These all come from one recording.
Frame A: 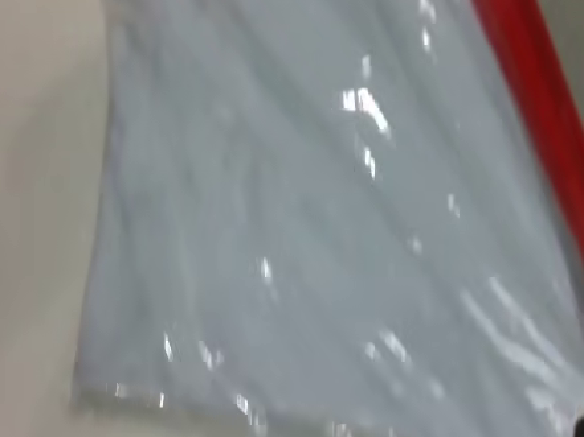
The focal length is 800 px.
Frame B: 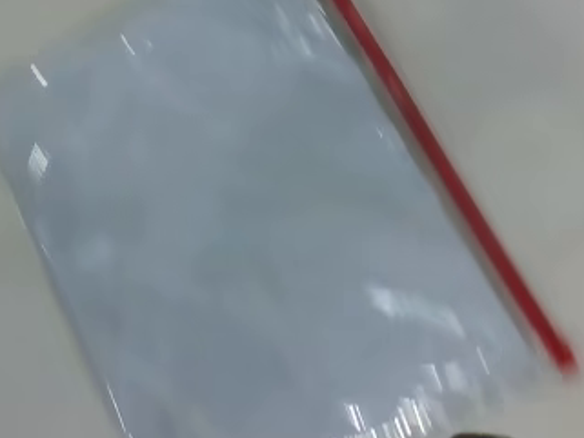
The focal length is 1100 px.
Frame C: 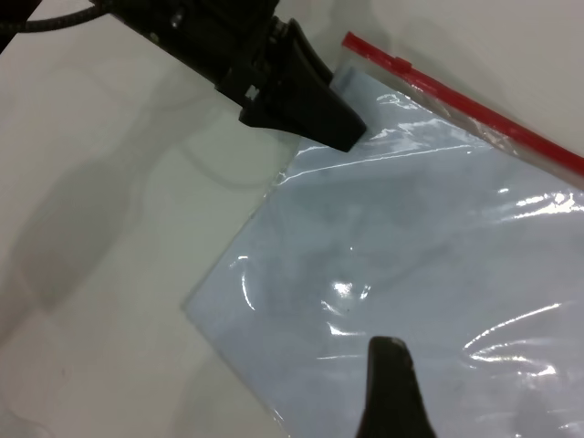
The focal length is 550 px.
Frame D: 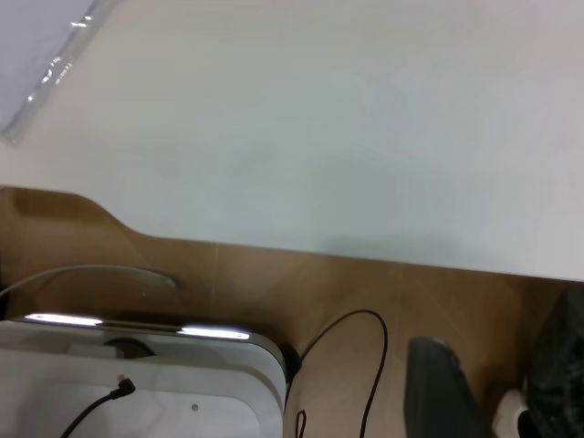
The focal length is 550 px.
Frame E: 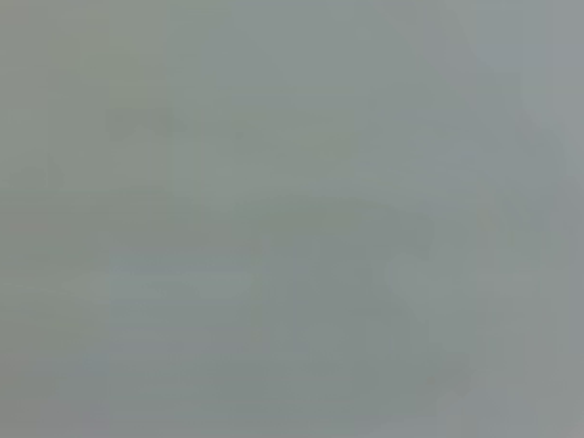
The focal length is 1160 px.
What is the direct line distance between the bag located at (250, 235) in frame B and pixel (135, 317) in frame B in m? about 0.082 m
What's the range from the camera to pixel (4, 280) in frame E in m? about 0.526 m
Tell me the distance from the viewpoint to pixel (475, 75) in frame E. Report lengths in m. about 0.603 m
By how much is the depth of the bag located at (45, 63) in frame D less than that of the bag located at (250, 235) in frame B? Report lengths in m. 0.225 m
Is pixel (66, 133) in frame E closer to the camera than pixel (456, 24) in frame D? no
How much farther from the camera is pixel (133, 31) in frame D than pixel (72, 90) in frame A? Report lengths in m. 0.092 m
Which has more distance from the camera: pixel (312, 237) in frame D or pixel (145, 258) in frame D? pixel (145, 258) in frame D
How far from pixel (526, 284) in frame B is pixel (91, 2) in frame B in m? about 0.316 m
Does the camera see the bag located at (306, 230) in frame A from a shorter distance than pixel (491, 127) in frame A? no
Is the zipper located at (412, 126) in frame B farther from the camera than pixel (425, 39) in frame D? yes
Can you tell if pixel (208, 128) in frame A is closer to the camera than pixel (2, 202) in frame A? yes
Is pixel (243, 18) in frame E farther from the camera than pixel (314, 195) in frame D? yes
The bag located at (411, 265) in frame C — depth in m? about 0.340 m
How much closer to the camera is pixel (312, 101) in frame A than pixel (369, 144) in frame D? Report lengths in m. 0.169 m
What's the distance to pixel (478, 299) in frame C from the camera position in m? about 0.315 m
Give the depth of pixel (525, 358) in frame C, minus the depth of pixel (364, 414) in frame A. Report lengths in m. 0.087 m
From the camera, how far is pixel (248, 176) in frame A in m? about 0.250 m
